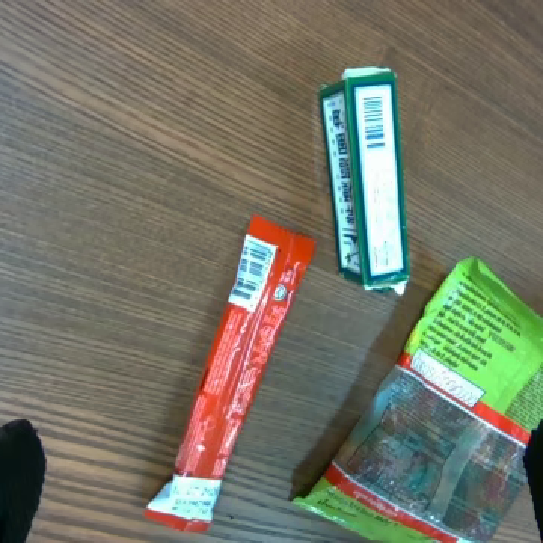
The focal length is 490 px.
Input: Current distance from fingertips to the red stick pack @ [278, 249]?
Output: around 15.0 centimetres
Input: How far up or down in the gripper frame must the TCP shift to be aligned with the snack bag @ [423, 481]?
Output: 15.2 centimetres down
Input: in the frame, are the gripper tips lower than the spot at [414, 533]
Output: no
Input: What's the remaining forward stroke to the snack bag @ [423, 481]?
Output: around 12.2 centimetres
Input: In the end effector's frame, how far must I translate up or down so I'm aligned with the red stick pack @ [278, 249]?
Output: 2.3 centimetres down
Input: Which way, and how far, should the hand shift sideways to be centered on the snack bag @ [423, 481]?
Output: 7.5 centimetres right
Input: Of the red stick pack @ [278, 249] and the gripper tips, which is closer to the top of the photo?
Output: the red stick pack @ [278, 249]
